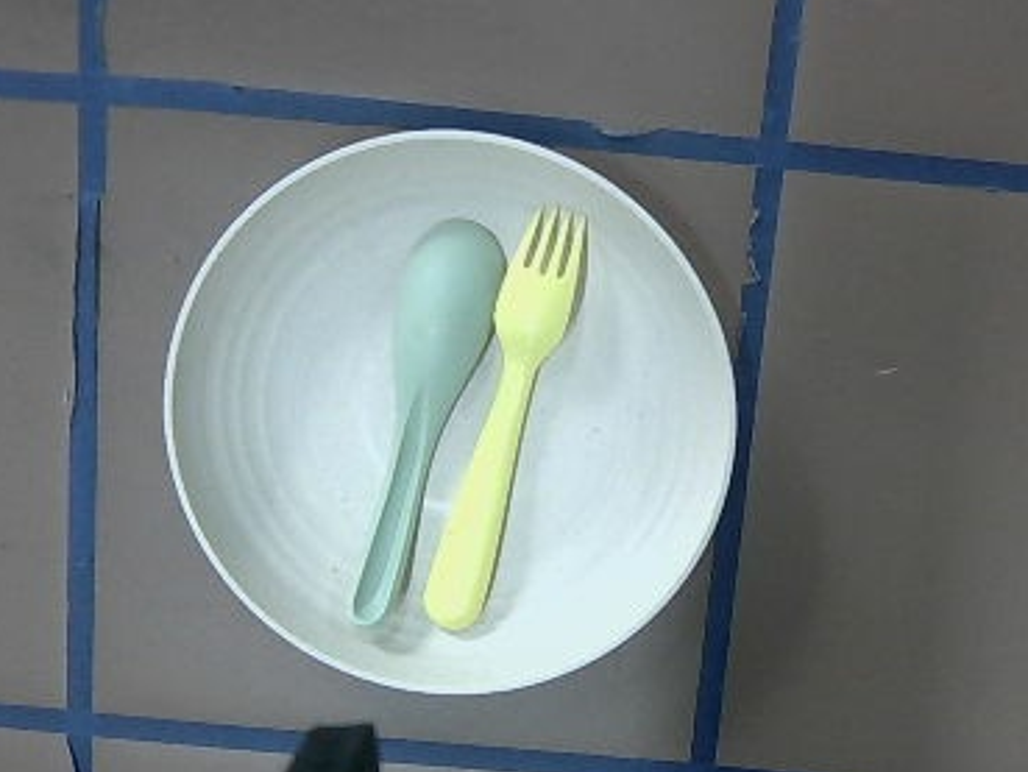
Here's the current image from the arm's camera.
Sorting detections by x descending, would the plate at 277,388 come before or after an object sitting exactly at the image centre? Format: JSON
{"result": "after"}
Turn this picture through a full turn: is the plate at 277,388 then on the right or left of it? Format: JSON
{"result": "left"}
